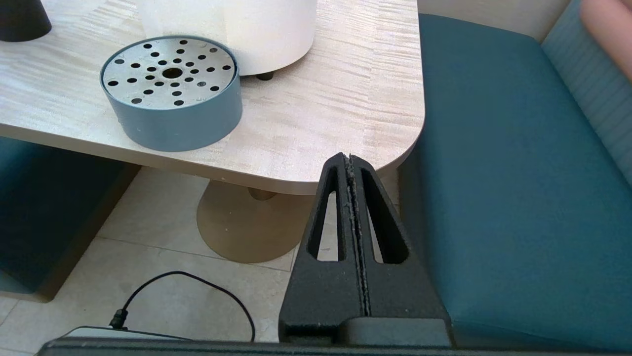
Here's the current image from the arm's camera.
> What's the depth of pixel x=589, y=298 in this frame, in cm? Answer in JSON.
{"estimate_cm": 57.0}
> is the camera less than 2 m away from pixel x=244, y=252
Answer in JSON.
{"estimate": true}
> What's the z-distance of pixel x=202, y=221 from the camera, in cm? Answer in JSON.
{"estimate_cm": 104.0}
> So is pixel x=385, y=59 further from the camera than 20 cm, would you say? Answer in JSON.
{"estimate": true}
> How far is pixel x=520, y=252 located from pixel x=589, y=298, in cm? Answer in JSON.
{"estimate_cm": 13.1}
